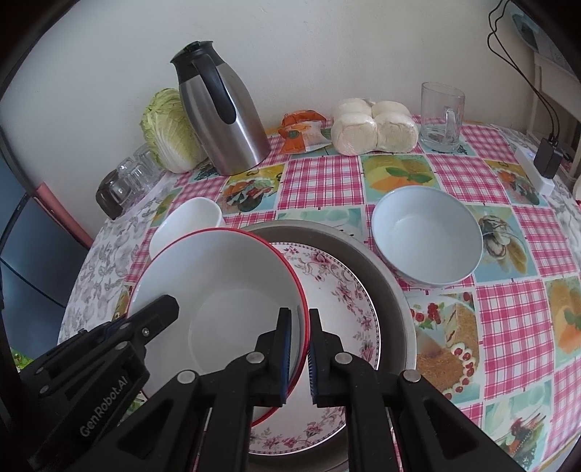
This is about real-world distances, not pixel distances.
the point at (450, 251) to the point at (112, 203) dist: 28.5 inches
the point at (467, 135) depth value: 12.4 inches
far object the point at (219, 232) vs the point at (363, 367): the point at (219, 232)
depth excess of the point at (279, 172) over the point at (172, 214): 3.4 inches
